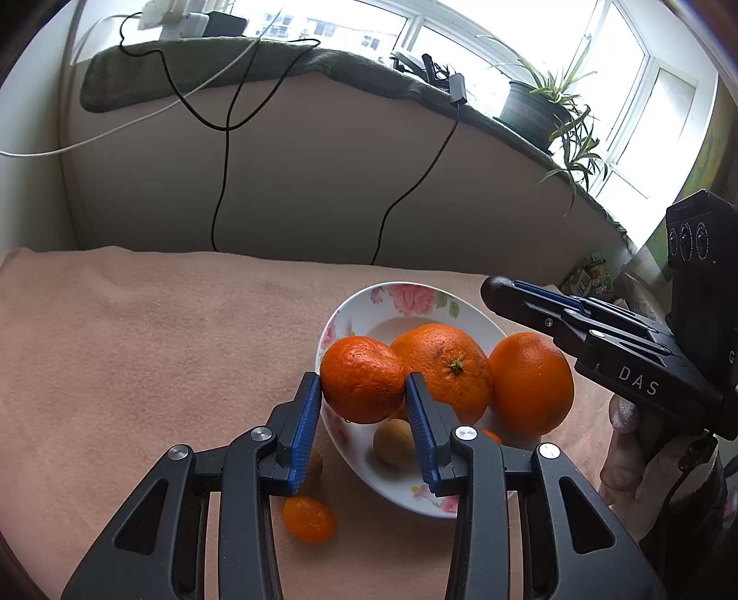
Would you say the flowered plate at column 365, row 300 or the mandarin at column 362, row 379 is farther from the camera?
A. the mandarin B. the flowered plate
B
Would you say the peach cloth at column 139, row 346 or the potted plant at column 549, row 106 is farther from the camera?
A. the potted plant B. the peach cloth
A
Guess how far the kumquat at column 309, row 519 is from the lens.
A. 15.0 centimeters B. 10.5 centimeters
B
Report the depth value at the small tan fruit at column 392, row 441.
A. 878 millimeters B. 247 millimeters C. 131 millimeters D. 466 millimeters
C
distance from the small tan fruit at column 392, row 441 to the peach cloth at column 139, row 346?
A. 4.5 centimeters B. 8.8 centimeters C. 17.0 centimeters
C
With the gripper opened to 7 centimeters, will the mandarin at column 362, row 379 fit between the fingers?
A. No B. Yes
B
